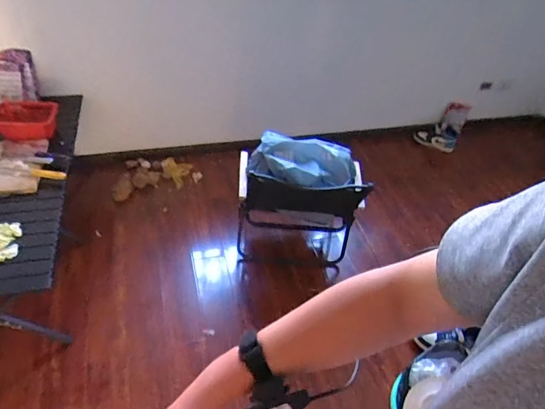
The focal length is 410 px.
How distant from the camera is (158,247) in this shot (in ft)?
6.597

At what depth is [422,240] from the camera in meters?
1.871

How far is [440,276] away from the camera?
15.13 inches

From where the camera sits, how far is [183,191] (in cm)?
222.0

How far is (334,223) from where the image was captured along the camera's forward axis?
183.9cm

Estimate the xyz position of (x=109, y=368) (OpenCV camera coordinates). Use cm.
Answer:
(-60.9, 61.3, 151.9)

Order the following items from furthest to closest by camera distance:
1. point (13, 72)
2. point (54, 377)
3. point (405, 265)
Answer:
point (13, 72), point (54, 377), point (405, 265)

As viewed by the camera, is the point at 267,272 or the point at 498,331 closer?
the point at 498,331

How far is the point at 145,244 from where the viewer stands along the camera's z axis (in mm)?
2011

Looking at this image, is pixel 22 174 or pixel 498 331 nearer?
pixel 498 331

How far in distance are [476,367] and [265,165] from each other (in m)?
1.394

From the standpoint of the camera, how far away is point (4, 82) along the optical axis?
1.868m

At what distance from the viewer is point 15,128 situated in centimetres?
168.4

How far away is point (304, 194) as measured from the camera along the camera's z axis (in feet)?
5.304

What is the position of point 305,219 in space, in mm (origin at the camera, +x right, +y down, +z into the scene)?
(152, 69, 1867)

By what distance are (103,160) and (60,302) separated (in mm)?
827

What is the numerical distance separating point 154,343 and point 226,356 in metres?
1.261

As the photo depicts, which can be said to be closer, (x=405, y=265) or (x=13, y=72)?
(x=405, y=265)

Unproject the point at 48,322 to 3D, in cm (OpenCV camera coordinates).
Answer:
(-84.9, 44.8, 154.0)

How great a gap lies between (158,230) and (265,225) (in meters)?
0.591

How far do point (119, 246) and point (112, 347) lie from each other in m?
0.541

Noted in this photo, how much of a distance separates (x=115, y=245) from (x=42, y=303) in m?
0.447

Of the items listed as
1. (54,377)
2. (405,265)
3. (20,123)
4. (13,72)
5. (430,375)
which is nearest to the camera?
(405,265)
